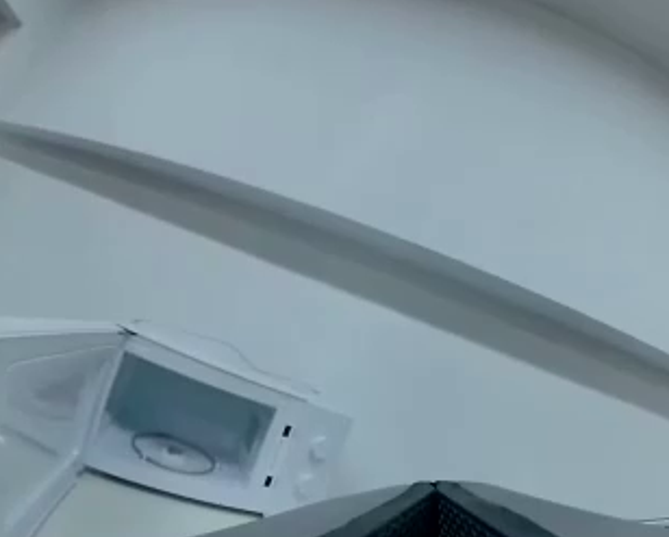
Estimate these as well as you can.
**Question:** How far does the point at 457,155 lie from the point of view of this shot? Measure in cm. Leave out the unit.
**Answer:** 96.3

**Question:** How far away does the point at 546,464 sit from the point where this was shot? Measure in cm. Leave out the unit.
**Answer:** 71.9

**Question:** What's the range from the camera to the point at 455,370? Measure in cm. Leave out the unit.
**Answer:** 87.5

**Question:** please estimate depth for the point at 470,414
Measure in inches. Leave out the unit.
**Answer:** 32.3

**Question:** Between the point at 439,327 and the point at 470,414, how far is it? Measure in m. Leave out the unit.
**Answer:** 0.277

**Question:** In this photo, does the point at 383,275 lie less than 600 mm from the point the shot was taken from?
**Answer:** no

